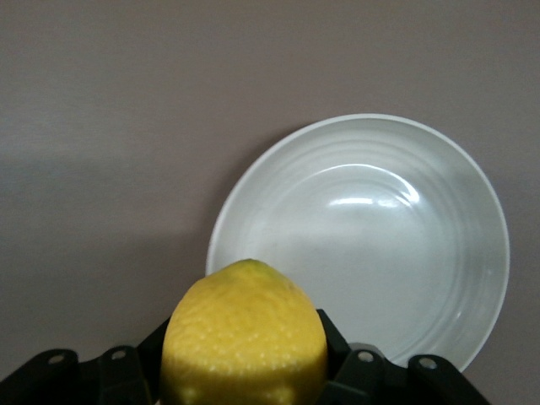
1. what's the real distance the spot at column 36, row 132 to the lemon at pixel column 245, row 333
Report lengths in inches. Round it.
7 in
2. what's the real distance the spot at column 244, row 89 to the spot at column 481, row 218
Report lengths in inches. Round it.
7 in
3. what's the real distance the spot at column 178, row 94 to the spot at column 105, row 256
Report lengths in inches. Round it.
4 in
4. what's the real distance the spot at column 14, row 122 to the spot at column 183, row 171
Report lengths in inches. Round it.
4 in
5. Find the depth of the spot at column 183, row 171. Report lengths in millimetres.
209 mm
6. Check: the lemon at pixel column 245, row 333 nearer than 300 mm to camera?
yes
